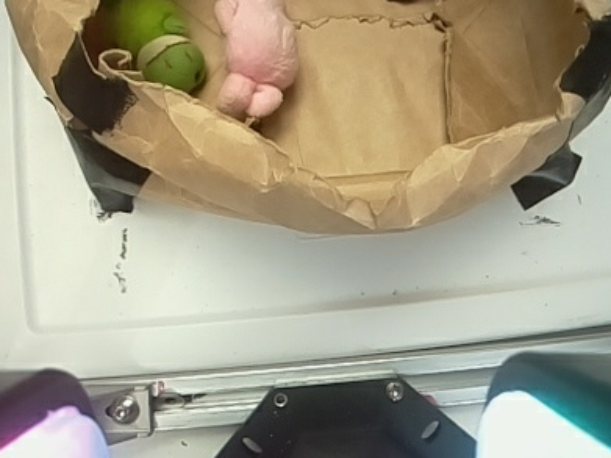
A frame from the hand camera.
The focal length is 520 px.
please estimate depth for the spot at (x=469, y=382)
Roughly is fine. Write numbers in words.

Two hundred eighty-four millimetres

Depth estimate for the spot at (x=186, y=19), please. Roughly is fine. Write numbers in words.

Two hundred eighty-nine millimetres

Am I right that the spot at (x=138, y=396) is closer to the camera than the spot at (x=288, y=186), or not? Write 1 for yes and 0 for no.

0

need distance the spot at (x=138, y=396) to the spot at (x=288, y=186)
Roughly is fine. Write numbers in words.

One hundred seventy-one millimetres

What depth would a depth sensor at the camera report for the spot at (x=194, y=294)? Roughly is fine. Write numbers in words.

Two hundred eighty-three millimetres

